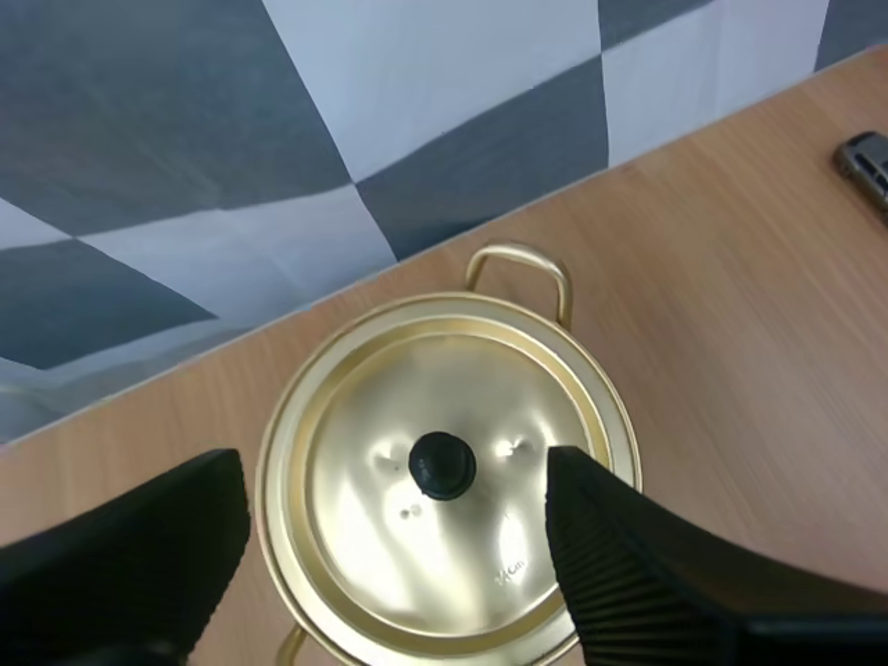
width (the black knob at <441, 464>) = 29 mm
